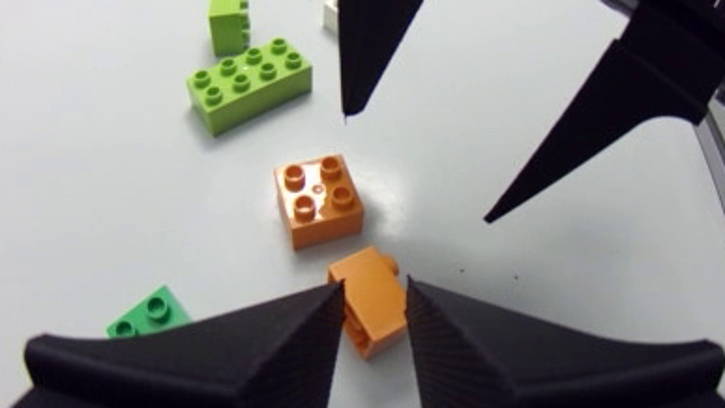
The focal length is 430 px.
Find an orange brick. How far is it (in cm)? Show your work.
Location: (319, 193)
Edge pixels: (308, 161), (330, 238)
Apparent size = sqrt((330 - 308)^2 + (238 - 161)^2) = 80 px
Real size ≈ 3.5 cm
Depth = focal length * real size / apparent size = 430 * 3.5 / 80 = 18.8 cm
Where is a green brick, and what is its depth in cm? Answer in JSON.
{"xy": [251, 81], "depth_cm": 21.2}
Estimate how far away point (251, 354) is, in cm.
6.0
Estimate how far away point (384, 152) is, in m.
0.217
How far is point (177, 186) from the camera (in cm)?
19.2
